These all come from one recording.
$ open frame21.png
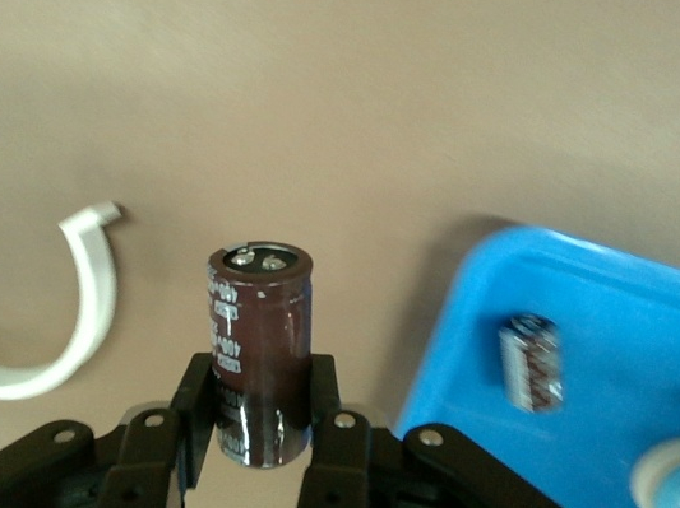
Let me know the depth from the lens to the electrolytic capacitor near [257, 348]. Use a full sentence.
From the lens, the electrolytic capacitor near [257, 348] is about 13.3 centimetres away.
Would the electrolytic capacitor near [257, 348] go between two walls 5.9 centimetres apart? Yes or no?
Yes
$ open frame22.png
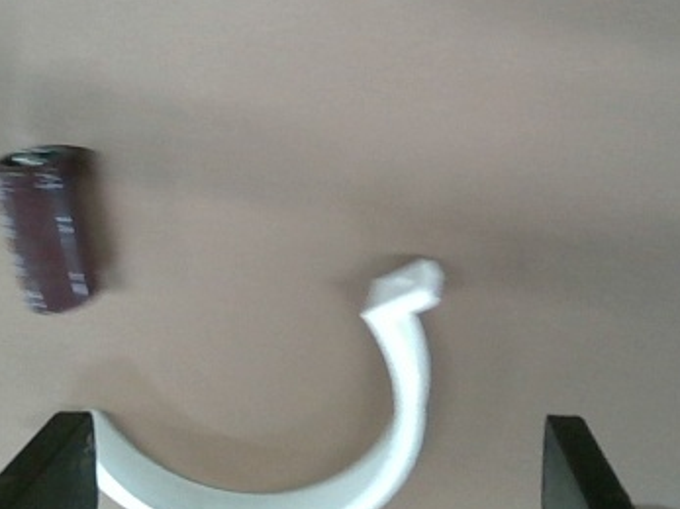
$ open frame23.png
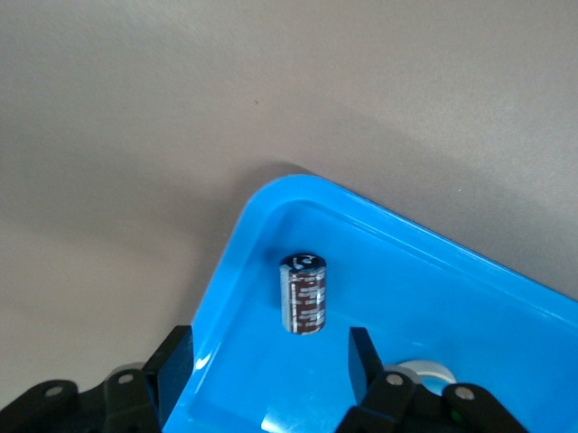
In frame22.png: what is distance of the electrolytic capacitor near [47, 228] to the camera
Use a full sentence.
The camera is separated from the electrolytic capacitor near [47, 228] by 29.0 centimetres.
